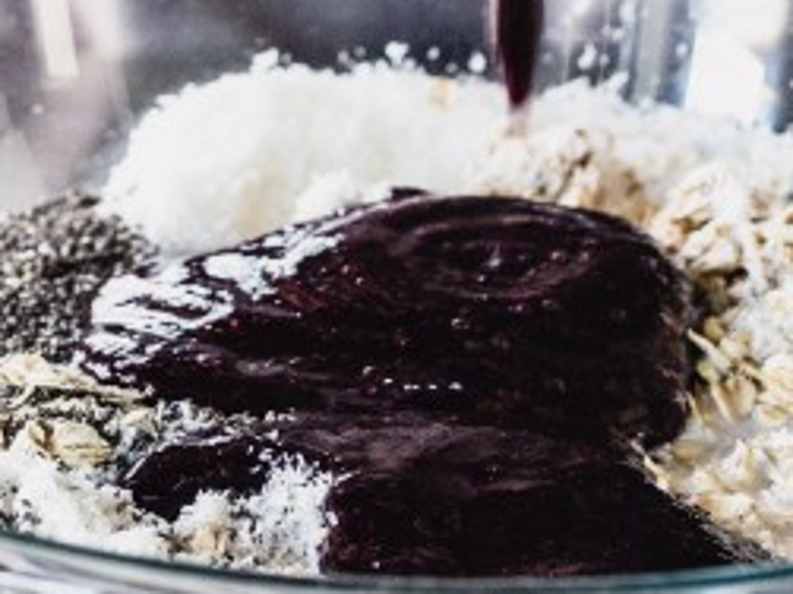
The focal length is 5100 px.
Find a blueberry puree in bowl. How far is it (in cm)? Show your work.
Location: (424, 383)
Opposite edges: (90, 339), (684, 415)
Size in the image = sqrt((684 - 90)^2 + (415 - 339)^2) = 599 px
Actual size: about 9.5 cm
Depth = focal length * actual size / size in the image = 5100 * 9.5 / 599 = 80.9 cm
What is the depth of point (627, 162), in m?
0.913
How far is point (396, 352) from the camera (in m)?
0.814
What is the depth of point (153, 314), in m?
0.838
